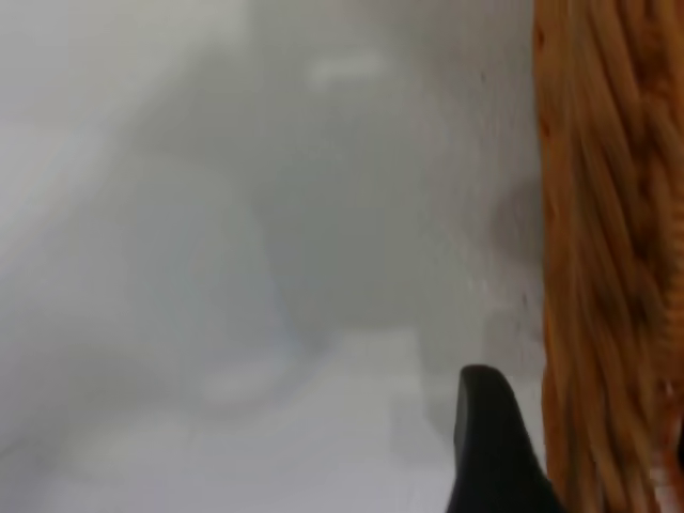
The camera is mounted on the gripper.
**Give me the range from the camera to the surface at (2, 70). Measure in centimetres. Roughly is fine.**
17

**Depth reading at the surface at (218, 80)? Measure in centimetres. Roughly is fine.**
18

**Which one's further back, the surface at (521, 274) or the surface at (292, 64)?**
surface at (521, 274)

**Looking at this photo, what's the depth of the surface at (114, 481)? Measure in centimetres. Roughly is fine.**
21

**Can you tell how far the surface at (495, 193) is from the camera? Measure in centimetres. Roughly is fine.**
20

**Give me the depth of the surface at (165, 487). Measure in centimetres. Roughly is fine.**
22

